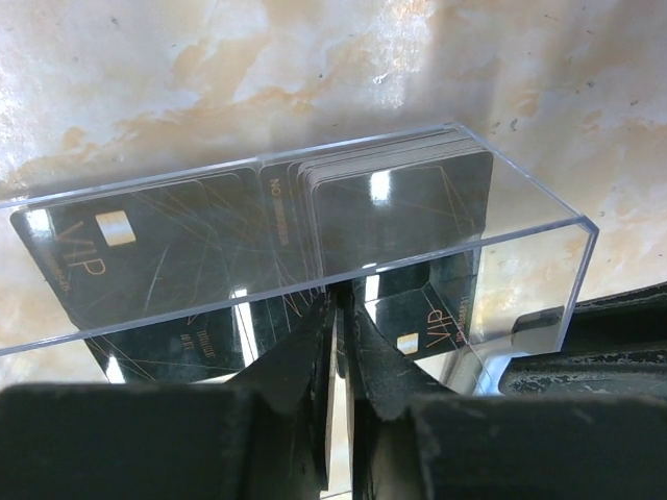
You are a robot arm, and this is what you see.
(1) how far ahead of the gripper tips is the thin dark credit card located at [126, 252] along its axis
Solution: about 0.007m
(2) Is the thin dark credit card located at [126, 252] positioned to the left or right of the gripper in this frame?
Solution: left
